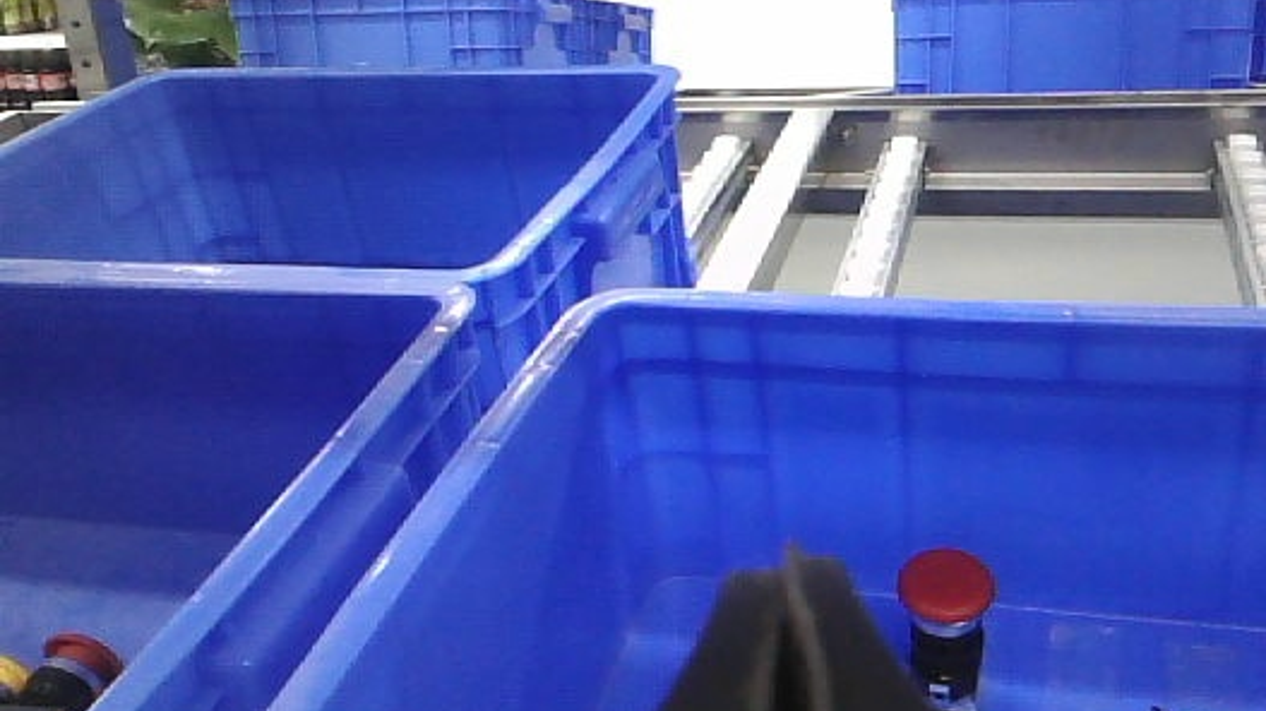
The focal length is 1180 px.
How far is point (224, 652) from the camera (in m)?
0.37
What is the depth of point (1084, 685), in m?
0.52
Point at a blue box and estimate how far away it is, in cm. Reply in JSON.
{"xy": [515, 183], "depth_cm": 87.4}
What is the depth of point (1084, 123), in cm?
110.8
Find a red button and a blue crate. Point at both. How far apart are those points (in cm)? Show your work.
Red button: at (947, 584), depth ≈ 47.1 cm
Blue crate: at (1252, 520), depth ≈ 50.3 cm
Offset across the image ≈ 13.5 cm
Depth offset = 50.3 − 47.1 = 3.2 cm
Straight-line distance = √(offset across the image² + depth offset²) = √(13.5² + 3.2²) = 13.9 cm
